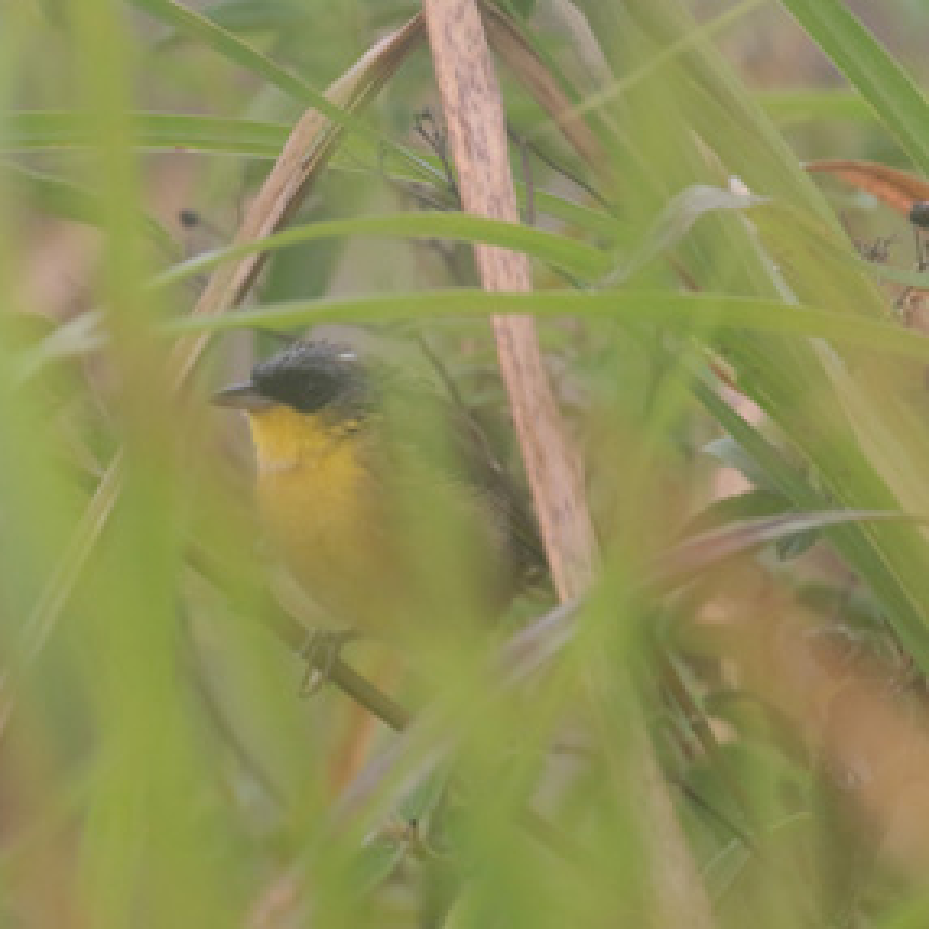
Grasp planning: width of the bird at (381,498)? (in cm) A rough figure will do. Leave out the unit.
5
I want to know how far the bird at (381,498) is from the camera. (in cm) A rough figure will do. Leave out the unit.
70
